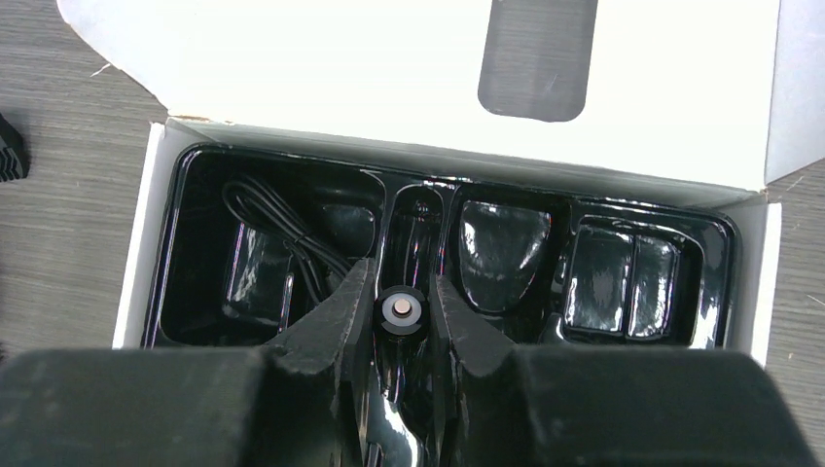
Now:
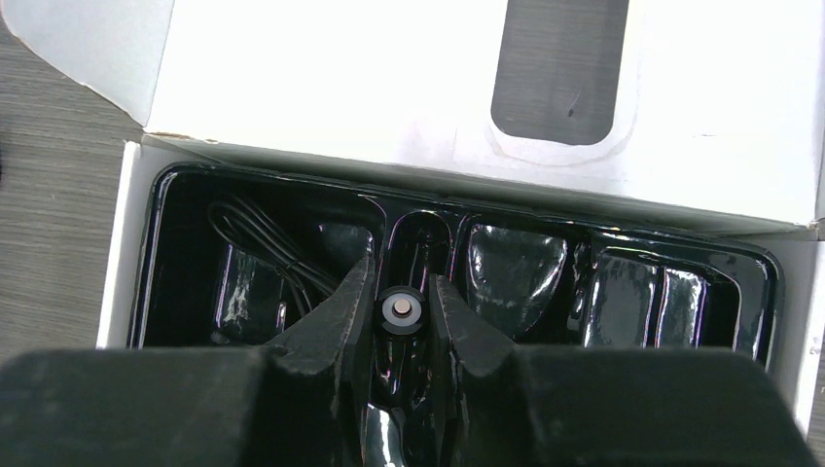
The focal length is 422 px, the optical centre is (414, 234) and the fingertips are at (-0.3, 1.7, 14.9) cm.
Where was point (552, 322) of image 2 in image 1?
[538, 289]
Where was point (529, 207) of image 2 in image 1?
[515, 180]
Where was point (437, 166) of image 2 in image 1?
[432, 143]
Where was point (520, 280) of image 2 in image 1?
[509, 253]
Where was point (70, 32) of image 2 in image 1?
[110, 22]
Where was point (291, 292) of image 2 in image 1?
[298, 264]
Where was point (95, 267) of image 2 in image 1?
[115, 248]
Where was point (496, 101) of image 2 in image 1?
[483, 88]
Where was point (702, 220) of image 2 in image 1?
[667, 188]
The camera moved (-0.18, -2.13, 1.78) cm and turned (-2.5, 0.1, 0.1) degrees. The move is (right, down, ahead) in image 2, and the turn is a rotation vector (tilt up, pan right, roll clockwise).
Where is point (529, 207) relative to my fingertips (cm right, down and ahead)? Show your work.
Same point in image 1: (515, 180)
Lens distortion: small
Corrected for the turn = (515, 180) rotated by (2.5, -0.1, -0.1) degrees = (515, 161)
Parallax in y = 161 − 207 = -46 px
Pixels from centre = 161 − 234 = -73 px
Depth = (focal length × move down − pixels from centre × move ahead) ÷ parallax = (422 × (-2.13) − (-73) × 1.78) ÷ (-46) = (-898.86 − (-129.94)) ÷ (-46) = -768.92 ÷ (-46) = 16.7 cm
Right of the camera = (x − centre x) × depth ÷ focal length = (529 − 414) × 16.7 ÷ 422 = 4.6 cm
Down from the camera = (y − centre y) × depth ÷ focal length = (207 − 234) × 16.7 ÷ 422 = -1.1 cm
Offset = (right, down, depth) − fingertips = (4.6, -1.1, 16.7) − (-0.3, 1.7, 14.9) = (4.9, -2.8, 1.8) cm
If I closed now, would that point be between the fingertips? no
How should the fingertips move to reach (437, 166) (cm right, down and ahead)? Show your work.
Same point in image 1: (432, 143)
Lens distortion: small
Corrected for the turn = (432, 143) rotated by (2.5, -0.1, -0.1) degrees = (431, 124)
Parallax in y = 124 − 166 = -42 px
Pixels from centre = 124 − 234 = -110 px
Depth = (focal length × move down − pixels from centre × move ahead) ÷ parallax = (422 × (-2.13) − (-110) × 1.78) ÷ (-42) = (-898.86 − (-195.8)) ÷ (-42) = -703.06 ÷ (-42) = 16.7 cm
Right of the camera = (x − centre x) × depth ÷ focal length = (437 − 414) × 16.7 ÷ 422 = 0.9 cm
Down from the camera = (y − centre y) × depth ÷ focal length = (166 − 234) × 16.7 ÷ 422 = -2.7 cm
Offset = (right, down, depth) − fingertips = (0.9, -2.7, 16.7) − (-0.3, 1.7, 14.9) = (1.2, -4.4, 1.8) cm
If I closed now, would that point be between the fingertips? no
